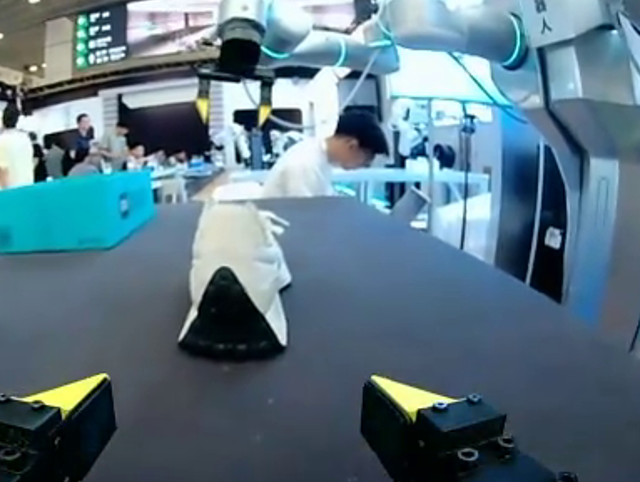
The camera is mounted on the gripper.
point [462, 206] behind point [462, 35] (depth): 1.632 metres
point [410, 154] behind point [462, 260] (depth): 2.141 metres
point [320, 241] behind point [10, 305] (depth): 0.352 metres
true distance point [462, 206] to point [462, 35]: 1.764 metres
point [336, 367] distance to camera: 0.270 metres
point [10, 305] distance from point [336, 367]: 0.402 metres
